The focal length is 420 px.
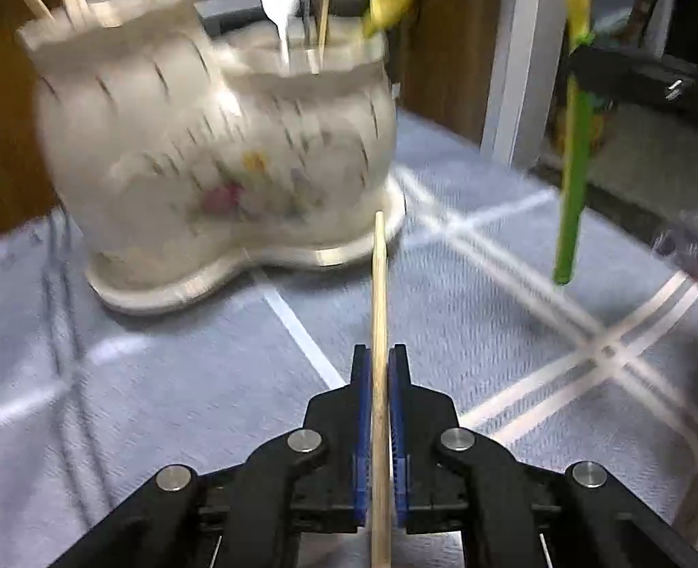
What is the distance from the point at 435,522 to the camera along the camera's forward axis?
0.225ft

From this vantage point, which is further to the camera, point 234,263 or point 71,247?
point 71,247

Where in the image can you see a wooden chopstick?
(379, 303)

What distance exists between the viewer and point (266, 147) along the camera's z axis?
0.162 m

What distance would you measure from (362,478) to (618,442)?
0.136 m

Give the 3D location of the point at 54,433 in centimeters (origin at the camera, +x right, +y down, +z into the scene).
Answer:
(-13.7, 7.1, 14.9)

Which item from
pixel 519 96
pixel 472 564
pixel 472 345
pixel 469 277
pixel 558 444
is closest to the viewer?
pixel 472 564

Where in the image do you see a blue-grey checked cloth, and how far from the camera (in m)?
(484, 288), 0.215 m

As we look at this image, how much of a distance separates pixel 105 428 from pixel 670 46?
3.963 metres

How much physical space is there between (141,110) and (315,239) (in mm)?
104

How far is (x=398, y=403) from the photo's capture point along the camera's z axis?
0.324ft

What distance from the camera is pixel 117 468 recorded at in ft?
0.466

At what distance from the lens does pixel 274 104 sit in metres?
0.156

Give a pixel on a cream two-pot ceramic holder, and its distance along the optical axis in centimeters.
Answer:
[197, 166], 15.7 centimeters

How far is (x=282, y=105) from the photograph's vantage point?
0.513ft

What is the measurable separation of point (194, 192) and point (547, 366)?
6.89 inches

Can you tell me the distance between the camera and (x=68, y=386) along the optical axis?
0.168 meters

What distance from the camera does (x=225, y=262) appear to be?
19.5cm

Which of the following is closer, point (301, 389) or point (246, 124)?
point (246, 124)

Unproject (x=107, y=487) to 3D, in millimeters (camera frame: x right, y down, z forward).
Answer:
(-99, 84, 135)
